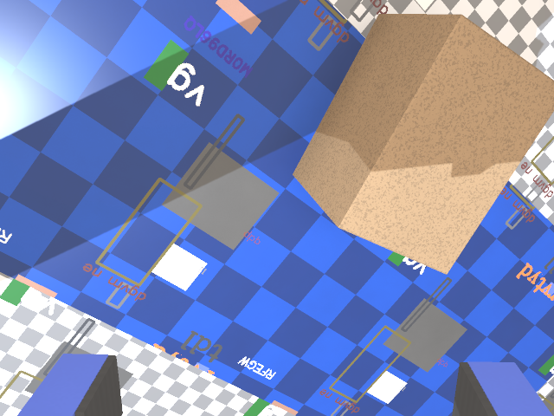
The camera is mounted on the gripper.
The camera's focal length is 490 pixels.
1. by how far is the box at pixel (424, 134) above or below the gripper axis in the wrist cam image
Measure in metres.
Up: 0.04 metres.
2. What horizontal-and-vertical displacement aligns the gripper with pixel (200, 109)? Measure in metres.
Left: 0.06 metres, then up: 0.05 metres.
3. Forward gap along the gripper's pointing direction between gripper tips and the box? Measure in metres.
0.14 metres.
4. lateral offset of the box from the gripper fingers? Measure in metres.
Right: 0.07 metres.
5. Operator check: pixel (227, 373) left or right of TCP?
Left.
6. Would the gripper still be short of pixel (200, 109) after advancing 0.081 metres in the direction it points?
Yes.
